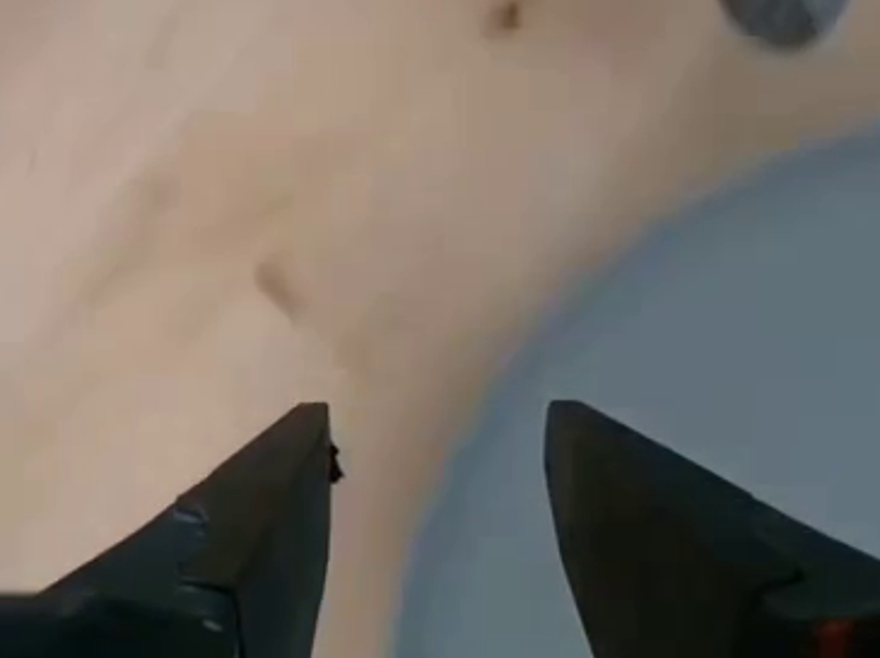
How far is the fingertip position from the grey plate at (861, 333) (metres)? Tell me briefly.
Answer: 0.140 metres.
